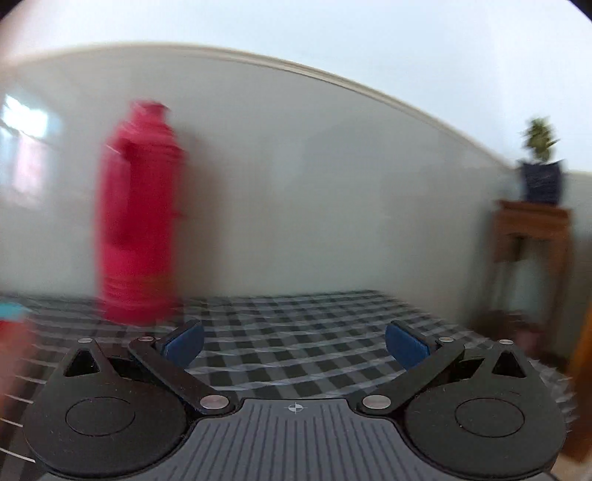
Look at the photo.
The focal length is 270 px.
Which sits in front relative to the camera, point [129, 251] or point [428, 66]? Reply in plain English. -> Closer: point [129, 251]
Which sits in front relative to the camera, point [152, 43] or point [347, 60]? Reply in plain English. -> Closer: point [152, 43]
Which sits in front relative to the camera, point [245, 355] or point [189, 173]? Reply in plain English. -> Closer: point [245, 355]
